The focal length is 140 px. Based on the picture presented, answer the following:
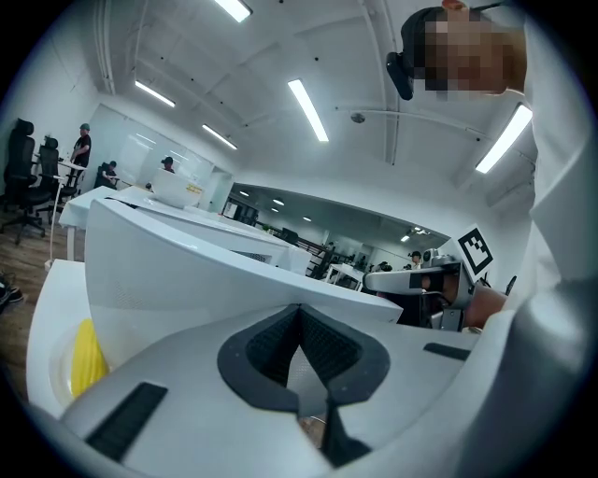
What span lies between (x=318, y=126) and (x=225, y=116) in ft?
10.96

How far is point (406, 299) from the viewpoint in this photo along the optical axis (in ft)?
0.54

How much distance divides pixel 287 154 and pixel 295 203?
1.73m

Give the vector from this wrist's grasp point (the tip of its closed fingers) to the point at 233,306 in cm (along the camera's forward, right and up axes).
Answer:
(-1.3, -5.8, -0.1)

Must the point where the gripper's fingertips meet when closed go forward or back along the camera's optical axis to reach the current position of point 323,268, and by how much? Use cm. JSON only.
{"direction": "forward", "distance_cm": 317.4}

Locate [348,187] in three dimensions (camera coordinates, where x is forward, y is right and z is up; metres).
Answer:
(3.195, 1.205, 1.201)

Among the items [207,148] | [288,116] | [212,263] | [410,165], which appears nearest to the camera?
[212,263]

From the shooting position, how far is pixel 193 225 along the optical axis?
6.39 inches

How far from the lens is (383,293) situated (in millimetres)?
181

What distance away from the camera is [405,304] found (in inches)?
6.61

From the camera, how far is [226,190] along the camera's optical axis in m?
4.89

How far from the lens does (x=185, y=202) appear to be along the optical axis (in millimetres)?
198

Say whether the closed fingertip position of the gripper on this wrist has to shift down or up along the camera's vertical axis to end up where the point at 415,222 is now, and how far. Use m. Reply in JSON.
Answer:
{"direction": "up", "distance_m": 0.351}

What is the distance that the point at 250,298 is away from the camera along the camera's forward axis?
0.10 meters

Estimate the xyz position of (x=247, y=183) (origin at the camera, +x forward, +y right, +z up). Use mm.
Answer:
(4837, -1869, 1966)

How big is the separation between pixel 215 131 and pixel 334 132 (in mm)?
3283

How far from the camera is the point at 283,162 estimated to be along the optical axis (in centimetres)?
412.5

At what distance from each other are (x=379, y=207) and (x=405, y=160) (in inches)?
52.25

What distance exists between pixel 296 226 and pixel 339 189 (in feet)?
7.12

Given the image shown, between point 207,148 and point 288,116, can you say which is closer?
point 288,116

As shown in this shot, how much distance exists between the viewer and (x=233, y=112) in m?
3.27

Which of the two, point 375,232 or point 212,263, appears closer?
point 212,263

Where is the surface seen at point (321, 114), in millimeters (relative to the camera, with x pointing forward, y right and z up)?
(2449, 512, 2641)

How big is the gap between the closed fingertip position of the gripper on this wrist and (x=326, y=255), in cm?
321.3

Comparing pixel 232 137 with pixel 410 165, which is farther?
pixel 232 137

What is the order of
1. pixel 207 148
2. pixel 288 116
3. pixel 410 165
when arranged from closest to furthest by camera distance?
pixel 410 165
pixel 288 116
pixel 207 148

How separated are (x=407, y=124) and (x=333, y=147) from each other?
1993 mm
